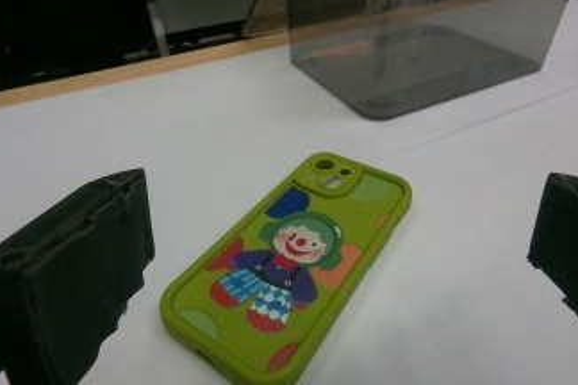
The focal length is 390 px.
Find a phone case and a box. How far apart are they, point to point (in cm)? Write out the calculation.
Phone case: pixel (254, 303), depth ≈ 18.1 cm
Box: pixel (420, 29), depth ≈ 28.7 cm
Offset across the image ≈ 20.0 cm
Depth offset = 28.7 - 18.1 = 10.6 cm
Straight-line distance = √(offset across the image² + depth offset²) = √(20.0² + 10.6²) = 22.6 cm
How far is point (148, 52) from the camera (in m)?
1.689
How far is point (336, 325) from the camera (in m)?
0.184
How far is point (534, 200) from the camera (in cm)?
24.7
